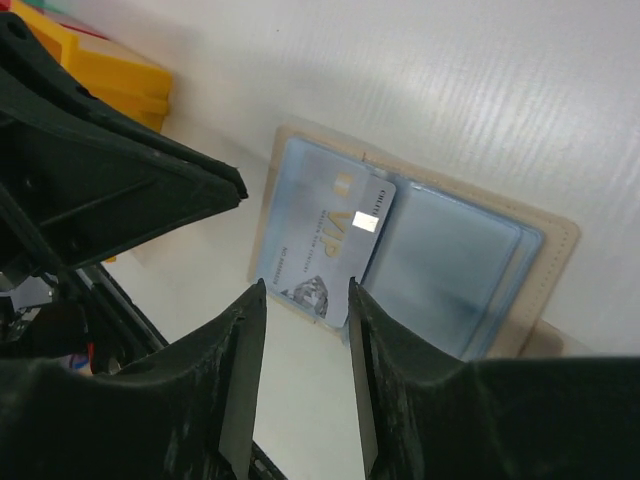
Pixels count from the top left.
the silvery-white credit card from gripper fingertips = 8.7 centimeters
